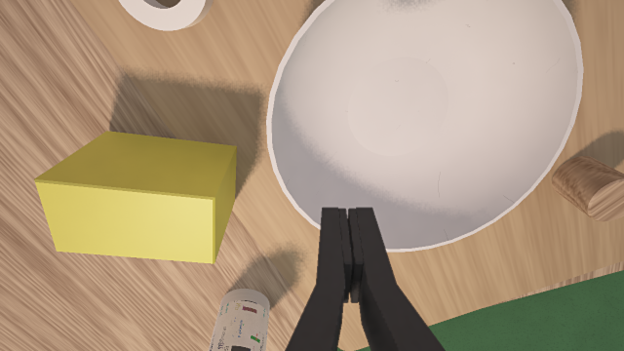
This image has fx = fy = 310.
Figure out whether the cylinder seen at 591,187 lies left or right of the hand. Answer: right
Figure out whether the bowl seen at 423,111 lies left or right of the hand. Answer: right
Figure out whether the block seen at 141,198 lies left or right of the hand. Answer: left
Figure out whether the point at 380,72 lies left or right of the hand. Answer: right
